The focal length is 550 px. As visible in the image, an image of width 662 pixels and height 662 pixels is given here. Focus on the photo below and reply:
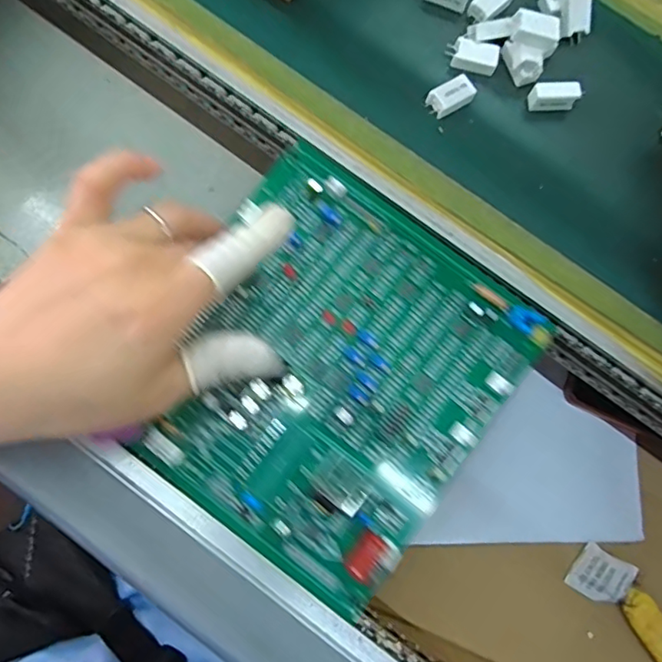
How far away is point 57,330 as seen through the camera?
0.20 meters

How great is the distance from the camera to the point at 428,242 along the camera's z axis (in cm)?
31.1

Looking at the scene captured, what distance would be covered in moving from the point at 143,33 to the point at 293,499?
0.28 m

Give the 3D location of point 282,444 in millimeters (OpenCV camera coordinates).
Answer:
(-25, 59, 288)

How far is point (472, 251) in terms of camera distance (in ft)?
1.00

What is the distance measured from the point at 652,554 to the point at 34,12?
0.67 m

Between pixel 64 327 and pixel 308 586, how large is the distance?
0.17 m

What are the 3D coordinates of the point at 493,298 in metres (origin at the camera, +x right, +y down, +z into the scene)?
(0.088, -0.018, 0.298)

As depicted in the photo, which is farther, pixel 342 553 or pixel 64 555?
pixel 64 555

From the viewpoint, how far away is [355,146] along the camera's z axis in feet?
1.01

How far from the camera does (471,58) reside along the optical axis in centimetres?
31.4

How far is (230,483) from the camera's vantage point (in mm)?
283

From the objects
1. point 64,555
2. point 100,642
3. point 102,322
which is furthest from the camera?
point 64,555

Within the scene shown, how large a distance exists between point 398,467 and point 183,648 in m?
0.21

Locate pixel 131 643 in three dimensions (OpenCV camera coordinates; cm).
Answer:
(-13.0, 20.4, 36.1)

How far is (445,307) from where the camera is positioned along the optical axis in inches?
11.88

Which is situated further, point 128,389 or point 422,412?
point 422,412

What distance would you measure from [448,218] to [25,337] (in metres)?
0.21

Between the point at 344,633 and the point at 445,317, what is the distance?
0.17 meters

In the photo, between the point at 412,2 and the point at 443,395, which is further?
the point at 412,2

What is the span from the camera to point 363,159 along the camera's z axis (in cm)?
30.8

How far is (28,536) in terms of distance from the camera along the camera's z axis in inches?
17.04

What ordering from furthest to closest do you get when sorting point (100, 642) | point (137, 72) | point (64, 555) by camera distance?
point (137, 72)
point (64, 555)
point (100, 642)
